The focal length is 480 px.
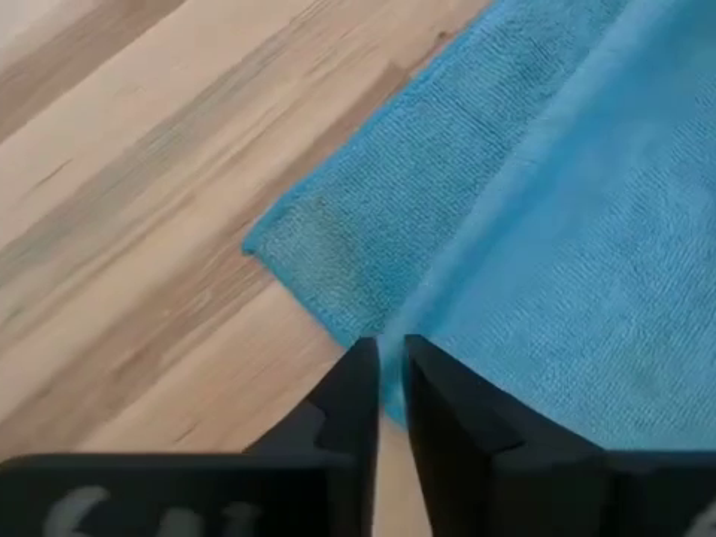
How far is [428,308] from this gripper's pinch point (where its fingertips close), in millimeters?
67

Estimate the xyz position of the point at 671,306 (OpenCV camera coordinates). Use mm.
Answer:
(109, 13, 171)

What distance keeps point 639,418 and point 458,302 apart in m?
0.070

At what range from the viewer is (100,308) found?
180 mm

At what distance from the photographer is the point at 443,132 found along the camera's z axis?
0.189m

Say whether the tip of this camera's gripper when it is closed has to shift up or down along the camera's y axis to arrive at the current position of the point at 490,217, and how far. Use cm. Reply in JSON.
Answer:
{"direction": "up", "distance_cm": 3.9}

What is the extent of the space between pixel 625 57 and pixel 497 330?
0.394ft

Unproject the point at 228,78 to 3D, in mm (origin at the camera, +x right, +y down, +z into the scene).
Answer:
(-55, -80, 202)

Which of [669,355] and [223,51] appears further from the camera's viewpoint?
[223,51]

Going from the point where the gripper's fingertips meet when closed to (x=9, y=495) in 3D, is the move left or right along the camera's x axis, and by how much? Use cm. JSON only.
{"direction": "left", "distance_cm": 3.3}

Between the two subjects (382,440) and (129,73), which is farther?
(129,73)

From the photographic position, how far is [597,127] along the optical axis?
0.612ft

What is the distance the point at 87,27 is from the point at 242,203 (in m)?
0.115

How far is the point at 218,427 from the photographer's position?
168 millimetres

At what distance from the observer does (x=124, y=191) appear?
7.54 inches

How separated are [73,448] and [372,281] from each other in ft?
0.403

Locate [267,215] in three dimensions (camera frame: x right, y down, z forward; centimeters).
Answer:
(-3.5, -2.0, 18.5)

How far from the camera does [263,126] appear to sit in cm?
19.6

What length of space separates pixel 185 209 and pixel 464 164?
0.360 feet

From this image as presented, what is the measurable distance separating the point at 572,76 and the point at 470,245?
0.081 meters

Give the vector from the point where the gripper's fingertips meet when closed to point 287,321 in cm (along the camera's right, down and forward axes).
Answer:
(-3.2, -0.1, 6.6)

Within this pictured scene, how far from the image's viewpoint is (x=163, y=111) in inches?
7.87

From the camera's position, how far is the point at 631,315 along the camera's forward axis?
0.170m

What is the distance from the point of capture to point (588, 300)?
17.2 centimetres

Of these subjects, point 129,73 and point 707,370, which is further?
point 129,73
